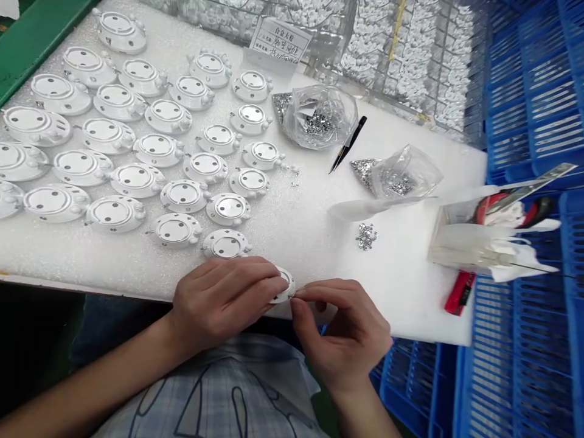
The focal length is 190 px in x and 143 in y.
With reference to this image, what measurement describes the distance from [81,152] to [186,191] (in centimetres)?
9.5

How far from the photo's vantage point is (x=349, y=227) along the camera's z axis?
24.9cm

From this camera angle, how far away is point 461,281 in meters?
0.30

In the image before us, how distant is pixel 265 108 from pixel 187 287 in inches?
10.57

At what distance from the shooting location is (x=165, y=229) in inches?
5.91

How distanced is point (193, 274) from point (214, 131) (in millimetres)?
180

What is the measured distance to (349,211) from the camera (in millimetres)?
212

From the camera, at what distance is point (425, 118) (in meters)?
0.34

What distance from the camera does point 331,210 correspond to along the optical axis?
0.791 feet

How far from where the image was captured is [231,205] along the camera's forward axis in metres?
0.18

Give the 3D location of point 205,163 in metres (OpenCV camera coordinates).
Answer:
(-0.083, -0.071, 0.173)

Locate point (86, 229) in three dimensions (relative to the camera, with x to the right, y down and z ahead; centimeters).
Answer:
(-17.8, 1.2, 13.8)

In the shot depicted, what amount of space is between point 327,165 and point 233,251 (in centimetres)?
17.9

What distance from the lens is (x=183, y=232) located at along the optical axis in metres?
0.15

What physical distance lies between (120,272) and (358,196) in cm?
27.8

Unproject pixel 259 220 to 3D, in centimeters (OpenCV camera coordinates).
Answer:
(-3.5, 0.2, 20.5)

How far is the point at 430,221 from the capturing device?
308 mm

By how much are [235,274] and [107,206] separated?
0.13m
